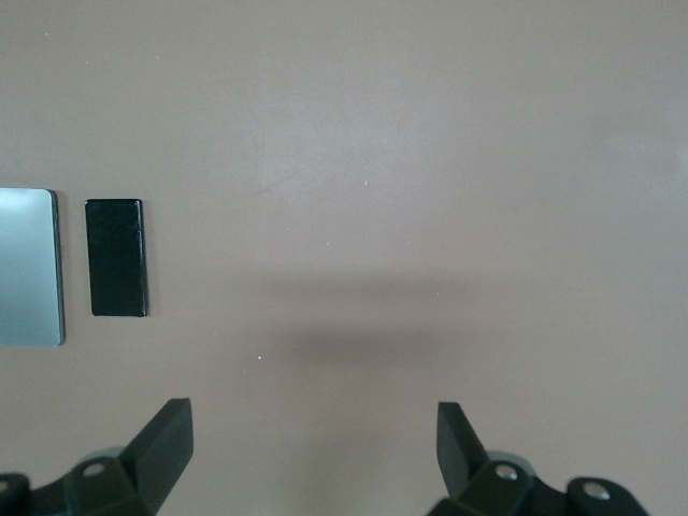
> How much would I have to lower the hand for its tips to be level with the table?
Around 0.397 m
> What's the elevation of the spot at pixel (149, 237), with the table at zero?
Around 0.000 m
